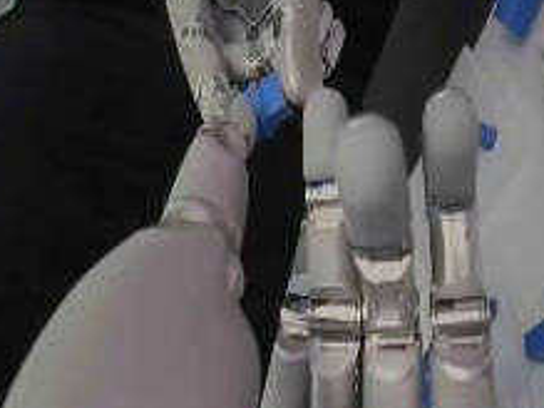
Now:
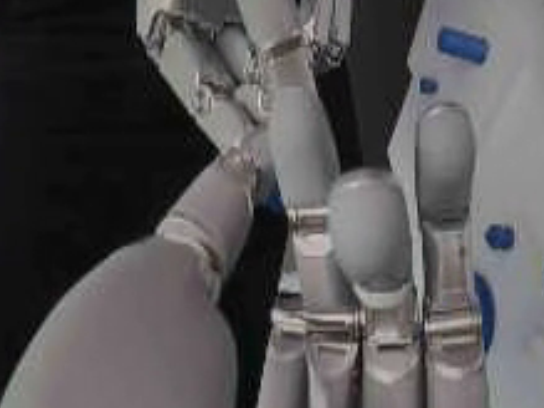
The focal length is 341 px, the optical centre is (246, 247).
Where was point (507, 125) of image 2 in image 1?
[504, 208]
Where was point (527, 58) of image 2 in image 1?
[530, 152]
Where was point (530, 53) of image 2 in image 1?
[533, 148]
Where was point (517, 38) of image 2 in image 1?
[523, 133]
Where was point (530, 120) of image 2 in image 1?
[525, 207]
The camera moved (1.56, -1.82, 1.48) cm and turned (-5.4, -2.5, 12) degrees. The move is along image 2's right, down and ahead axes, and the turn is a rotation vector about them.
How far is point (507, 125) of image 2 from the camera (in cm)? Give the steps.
Match in image 1: (504, 208)
Lens distortion: too large to triangulate
Depth ≈ 19.8 cm
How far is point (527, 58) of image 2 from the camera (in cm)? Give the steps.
Match in image 1: (530, 152)
Lens distortion: too large to triangulate
Depth ≈ 17.1 cm
